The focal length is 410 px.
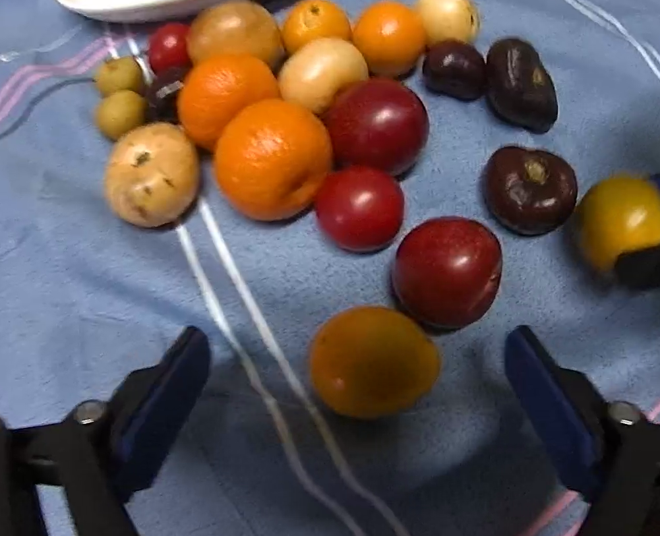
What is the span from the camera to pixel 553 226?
148 mm

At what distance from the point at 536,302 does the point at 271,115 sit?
0.414 feet

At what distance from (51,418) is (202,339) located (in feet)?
0.332

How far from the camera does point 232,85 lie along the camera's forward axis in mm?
148

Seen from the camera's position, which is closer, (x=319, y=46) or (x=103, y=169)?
(x=319, y=46)

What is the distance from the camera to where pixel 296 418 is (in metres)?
0.137

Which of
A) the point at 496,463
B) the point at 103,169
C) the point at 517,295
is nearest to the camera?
the point at 496,463

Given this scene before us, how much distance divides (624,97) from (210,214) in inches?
9.56

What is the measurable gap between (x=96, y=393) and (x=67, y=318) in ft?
0.119

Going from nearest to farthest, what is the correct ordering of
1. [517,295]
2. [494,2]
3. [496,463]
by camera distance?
1. [496,463]
2. [517,295]
3. [494,2]

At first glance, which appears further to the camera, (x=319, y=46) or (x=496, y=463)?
(x=319, y=46)

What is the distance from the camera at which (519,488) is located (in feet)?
0.403

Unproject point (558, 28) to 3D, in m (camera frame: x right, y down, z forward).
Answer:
(0.149, -0.153, 0.200)

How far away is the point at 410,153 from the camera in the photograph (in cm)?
15.2

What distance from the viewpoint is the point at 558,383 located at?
0.266 ft

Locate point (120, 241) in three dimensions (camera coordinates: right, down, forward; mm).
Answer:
(-92, -9, 160)

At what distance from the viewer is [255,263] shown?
0.158 metres

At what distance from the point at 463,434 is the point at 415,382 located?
35 millimetres

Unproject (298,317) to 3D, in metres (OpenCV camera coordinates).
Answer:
(-0.012, 0.019, 0.150)

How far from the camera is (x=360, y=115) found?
14.5cm

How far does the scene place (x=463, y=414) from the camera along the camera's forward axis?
0.446 feet

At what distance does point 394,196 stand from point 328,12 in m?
0.100

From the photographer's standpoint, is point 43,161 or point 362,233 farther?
point 43,161
